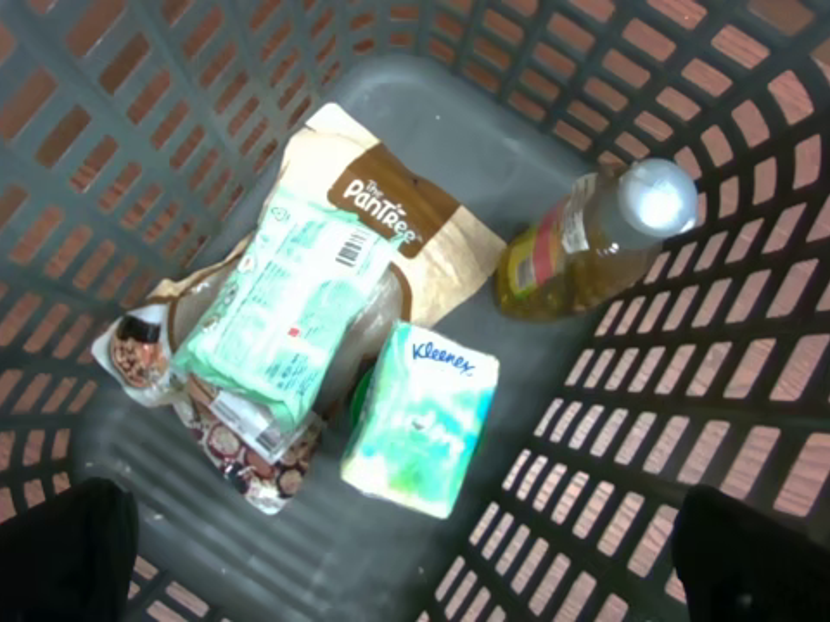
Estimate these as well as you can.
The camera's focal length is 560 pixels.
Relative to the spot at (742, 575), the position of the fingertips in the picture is higher.
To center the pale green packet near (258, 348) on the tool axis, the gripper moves 7.0 cm left and 7.6 cm down.
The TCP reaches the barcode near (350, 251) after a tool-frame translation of 2.4 cm left, 3.7 cm down and 23.1 cm forward.
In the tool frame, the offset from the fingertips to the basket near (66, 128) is 11.9 cm left, 4.3 cm up and 14.2 cm forward.
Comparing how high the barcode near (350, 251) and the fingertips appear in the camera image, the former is higher.
